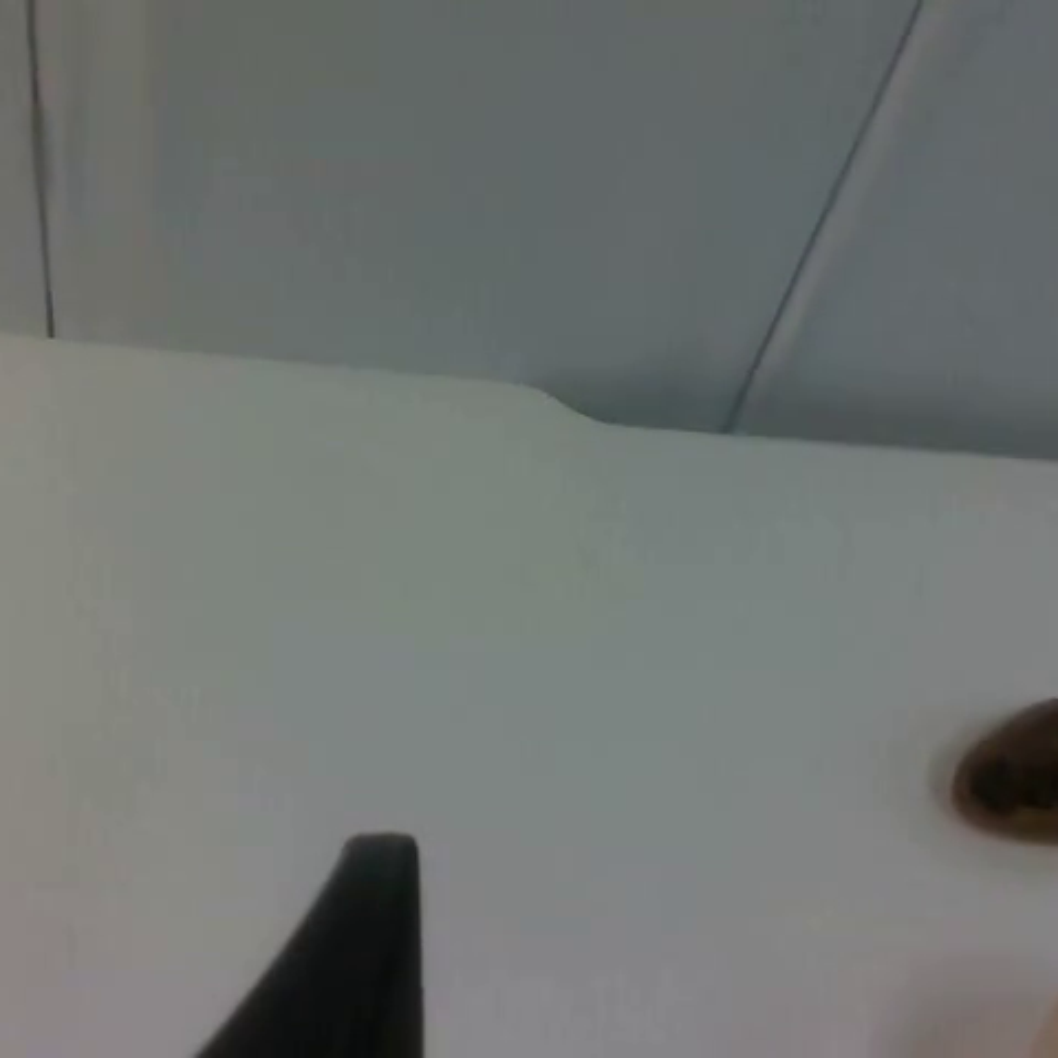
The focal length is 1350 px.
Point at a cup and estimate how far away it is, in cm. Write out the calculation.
Position in the image: (1050, 772)
Edge pixels: (1052, 699), (1052, 845)
Size in the image = 845 - 699 = 146 px
True size: about 7.1 cm
Depth = focal length * true size / size in the image = 1350 * 7.1 / 146 = 65.7 cm
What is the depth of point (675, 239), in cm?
70.0
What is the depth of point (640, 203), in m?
0.68
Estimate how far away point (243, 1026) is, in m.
0.09
